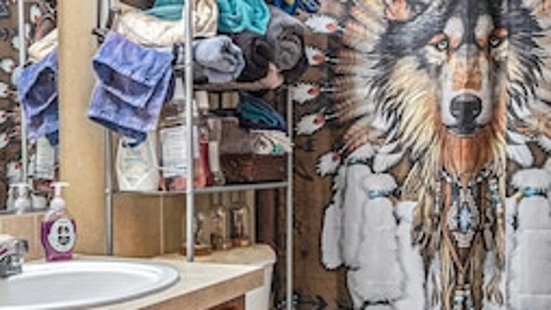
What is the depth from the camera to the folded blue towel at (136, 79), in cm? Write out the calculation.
Edge pixels: (140, 44), (114, 131)
Actual size parallel to the image plane ≈ 23.0 cm
Size in pixels = sqrt((140 - 114)^2 + (131 - 44)^2) = 91 px
Focal length ≈ 630 px
Depth = focal length * actual size / size in pixels = 630 * 23.0 / 91 = 159.2 cm
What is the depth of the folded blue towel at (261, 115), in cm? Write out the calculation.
Edge pixels: (237, 116), (284, 116)
Actual size parallel to the image plane ≈ 14.7 cm
Size in pixels = 284 - 237 = 47 px
Depth = focal length * actual size / size in pixels = 630 * 14.7 / 47 = 197.0 cm
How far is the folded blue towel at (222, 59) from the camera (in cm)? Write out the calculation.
Edge pixels: (193, 59), (244, 59)
Actual size parallel to the image plane ≈ 12.9 cm
Size in pixels = 244 - 193 = 51 px
Depth = focal length * actual size / size in pixels = 630 * 12.9 / 51 = 159.4 cm
